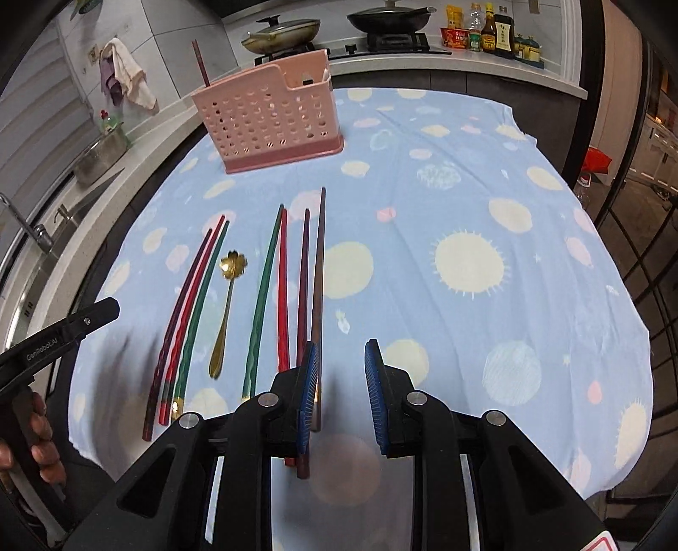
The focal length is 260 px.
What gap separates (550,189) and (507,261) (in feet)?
0.522

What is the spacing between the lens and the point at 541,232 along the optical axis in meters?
0.199

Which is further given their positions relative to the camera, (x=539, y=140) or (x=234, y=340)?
(x=539, y=140)

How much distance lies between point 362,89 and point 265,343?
1.739 ft

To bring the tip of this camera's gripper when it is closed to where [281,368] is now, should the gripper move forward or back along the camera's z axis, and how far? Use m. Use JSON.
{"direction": "forward", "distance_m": 0.043}

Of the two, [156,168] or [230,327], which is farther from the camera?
[156,168]

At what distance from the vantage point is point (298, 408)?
0.256 ft

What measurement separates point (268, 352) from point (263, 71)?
30.1cm

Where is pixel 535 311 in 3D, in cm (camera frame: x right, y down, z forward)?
(15.0, 2.0, 16.1)

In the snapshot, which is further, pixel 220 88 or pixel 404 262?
pixel 220 88

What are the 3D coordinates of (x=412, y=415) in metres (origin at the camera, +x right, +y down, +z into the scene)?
(0.023, 0.041, 0.074)

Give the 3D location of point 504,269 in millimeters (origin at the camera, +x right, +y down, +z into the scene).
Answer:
(135, -13, 186)

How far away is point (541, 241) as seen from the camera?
0.637 ft

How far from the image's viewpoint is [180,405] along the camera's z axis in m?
0.166

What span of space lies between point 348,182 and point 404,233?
0.100 meters

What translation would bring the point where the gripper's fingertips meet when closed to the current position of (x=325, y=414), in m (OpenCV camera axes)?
(-0.011, 0.046, 0.024)

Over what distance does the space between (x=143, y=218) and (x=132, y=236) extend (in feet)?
0.129

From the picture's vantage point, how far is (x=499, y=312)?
16.8 centimetres

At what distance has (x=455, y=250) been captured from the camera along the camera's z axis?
205 mm

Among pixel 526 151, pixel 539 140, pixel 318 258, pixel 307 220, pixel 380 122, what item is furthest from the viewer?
pixel 539 140

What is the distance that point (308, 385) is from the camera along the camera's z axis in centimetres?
9.2

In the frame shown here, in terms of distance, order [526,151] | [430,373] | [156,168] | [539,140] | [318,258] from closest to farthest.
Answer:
1. [430,373]
2. [318,258]
3. [526,151]
4. [156,168]
5. [539,140]

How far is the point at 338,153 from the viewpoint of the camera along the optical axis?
321mm

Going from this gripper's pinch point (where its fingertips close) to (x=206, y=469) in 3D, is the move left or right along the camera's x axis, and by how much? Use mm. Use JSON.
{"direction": "left", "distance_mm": 41}

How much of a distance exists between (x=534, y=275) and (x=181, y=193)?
0.486 m

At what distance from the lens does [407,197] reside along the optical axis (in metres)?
0.249

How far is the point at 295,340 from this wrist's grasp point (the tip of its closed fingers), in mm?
65
